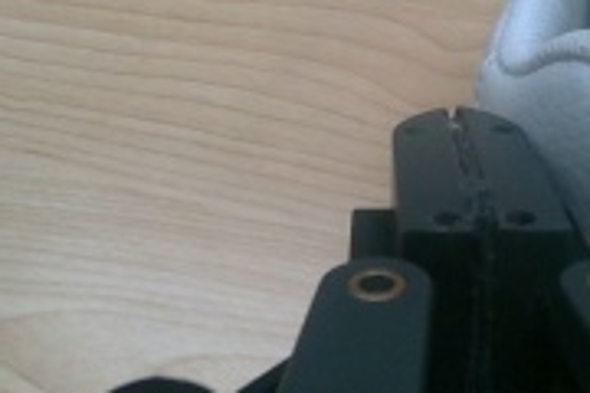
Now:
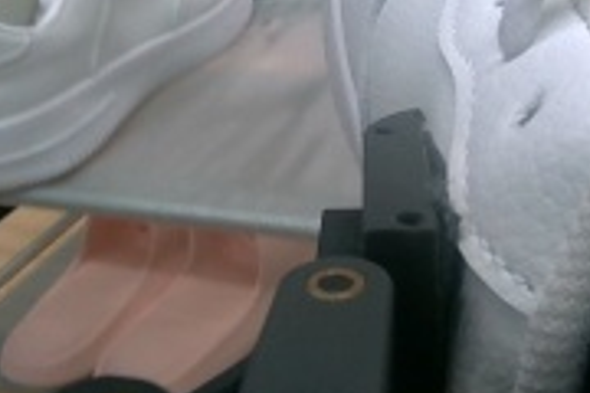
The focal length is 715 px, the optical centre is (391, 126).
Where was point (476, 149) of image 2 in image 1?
moved
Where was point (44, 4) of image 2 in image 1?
out of view
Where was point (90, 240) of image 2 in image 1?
out of view
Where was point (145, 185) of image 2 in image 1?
out of view
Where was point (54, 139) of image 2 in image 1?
out of view
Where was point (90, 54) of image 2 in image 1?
out of view
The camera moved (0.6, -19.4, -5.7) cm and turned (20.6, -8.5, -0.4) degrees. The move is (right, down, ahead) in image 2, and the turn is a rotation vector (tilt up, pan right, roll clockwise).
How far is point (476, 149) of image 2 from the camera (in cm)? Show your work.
Match in image 1: it moved, so can't triangulate
Estimated depth ~ 8.9 cm
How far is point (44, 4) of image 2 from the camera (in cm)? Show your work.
Match in image 1: out of view, so can't triangulate
Estimated depth ~ 43.2 cm
